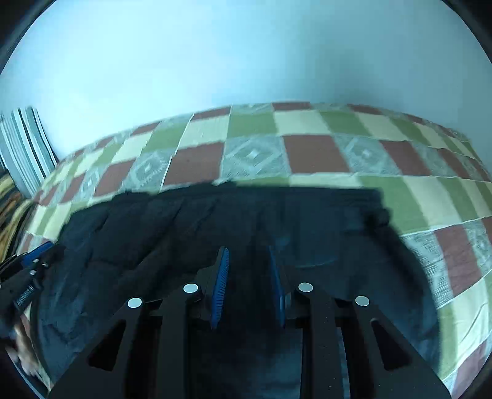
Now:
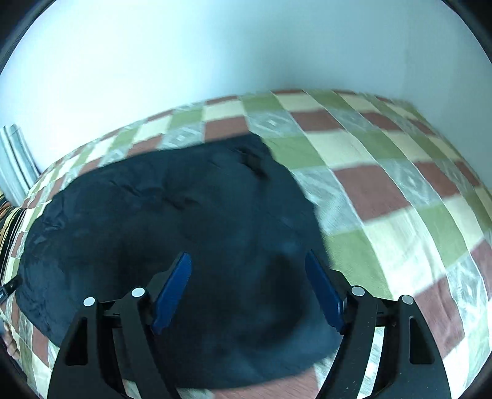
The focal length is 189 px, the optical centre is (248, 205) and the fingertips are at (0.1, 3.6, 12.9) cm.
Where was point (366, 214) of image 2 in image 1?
[456, 289]
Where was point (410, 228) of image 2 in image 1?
[478, 299]
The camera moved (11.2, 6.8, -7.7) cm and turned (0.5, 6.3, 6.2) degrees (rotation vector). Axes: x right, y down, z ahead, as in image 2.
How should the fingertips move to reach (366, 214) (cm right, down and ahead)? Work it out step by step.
In image 1: (456, 289)
Lens distortion: too large to triangulate
Estimated depth ≈ 20.9 cm
Right of the camera ≈ 15.1 cm
Down from the camera ≈ 1.1 cm
Offset = (right, down, depth) − fingertips = (15.1, 1.1, 20.9) − (0.1, 3.6, 12.9) = (15.0, -2.5, 8.0) cm
Is that point where the fingertips would close? no
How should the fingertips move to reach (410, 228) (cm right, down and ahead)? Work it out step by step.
In image 1: (478, 299)
Lens distortion: too large to triangulate
Estimated depth ≈ 18.1 cm
Right of the camera ≈ 21.5 cm
Down from the camera ≈ 3.0 cm
Offset = (right, down, depth) − fingertips = (21.5, 3.0, 18.1) − (0.1, 3.6, 12.9) = (21.4, -0.6, 5.2) cm
Is that point where the fingertips would close? no
